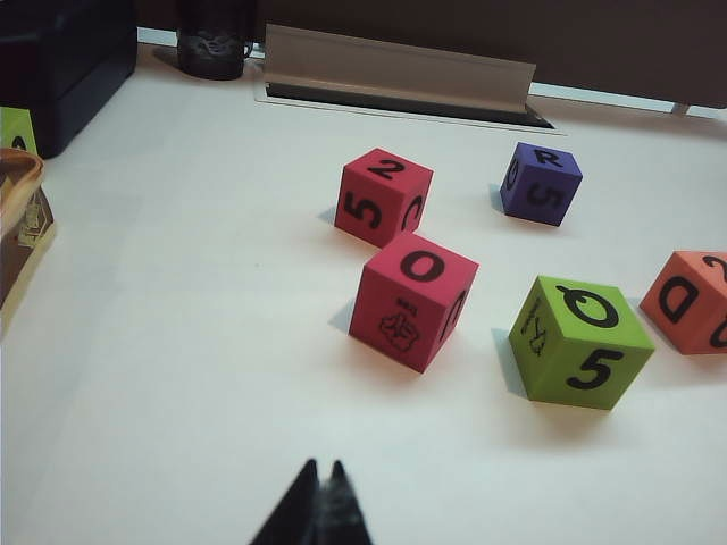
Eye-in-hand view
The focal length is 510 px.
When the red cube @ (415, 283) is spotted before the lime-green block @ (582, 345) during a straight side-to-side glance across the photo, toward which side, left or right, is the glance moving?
Right
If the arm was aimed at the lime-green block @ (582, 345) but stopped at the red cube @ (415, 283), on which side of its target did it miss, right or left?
Left
